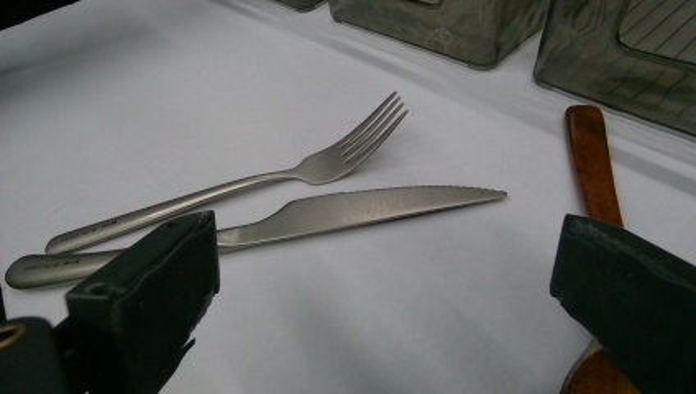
The point at (143, 224) is at a depth of 7.1 in.
In camera coordinates, the point at (598, 201) has a depth of 5.5 in.
The distance of the wooden spoon near (593, 164) from the point at (598, 201) is about 0.8 in.
